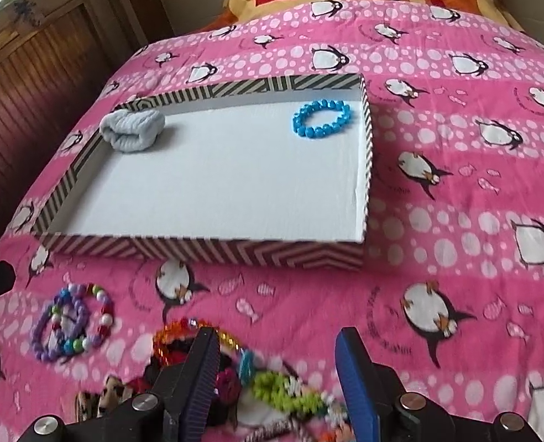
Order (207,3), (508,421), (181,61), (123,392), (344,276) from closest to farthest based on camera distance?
(508,421), (123,392), (344,276), (181,61), (207,3)

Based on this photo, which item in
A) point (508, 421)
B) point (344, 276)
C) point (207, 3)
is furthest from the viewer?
point (207, 3)

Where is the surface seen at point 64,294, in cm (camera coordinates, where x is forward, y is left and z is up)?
(26.3, 18.9, -6.3)

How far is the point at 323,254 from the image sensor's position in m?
0.224

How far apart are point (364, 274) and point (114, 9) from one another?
2.850ft

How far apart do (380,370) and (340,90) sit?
334 millimetres

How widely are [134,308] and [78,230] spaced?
0.140 m

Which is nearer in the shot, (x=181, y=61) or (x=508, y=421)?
(x=508, y=421)

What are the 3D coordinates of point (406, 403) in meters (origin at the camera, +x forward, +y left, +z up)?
(0.070, -0.033, -0.044)

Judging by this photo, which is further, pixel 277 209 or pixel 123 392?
pixel 277 209

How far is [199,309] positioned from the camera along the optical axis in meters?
0.243

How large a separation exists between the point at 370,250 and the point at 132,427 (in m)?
0.213

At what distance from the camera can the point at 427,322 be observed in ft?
0.659

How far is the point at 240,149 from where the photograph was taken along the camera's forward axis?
350 millimetres

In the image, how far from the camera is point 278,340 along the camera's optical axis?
21.6 centimetres

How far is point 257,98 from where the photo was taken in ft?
1.283

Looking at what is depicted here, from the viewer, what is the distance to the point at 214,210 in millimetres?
303

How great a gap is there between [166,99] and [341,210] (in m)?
0.284

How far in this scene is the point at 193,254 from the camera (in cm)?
25.5

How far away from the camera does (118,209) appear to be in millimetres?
335

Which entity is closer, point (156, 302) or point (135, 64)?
point (156, 302)

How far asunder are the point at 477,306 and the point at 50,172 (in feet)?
1.741

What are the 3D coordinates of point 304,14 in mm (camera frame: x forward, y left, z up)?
(488, -54, 344)
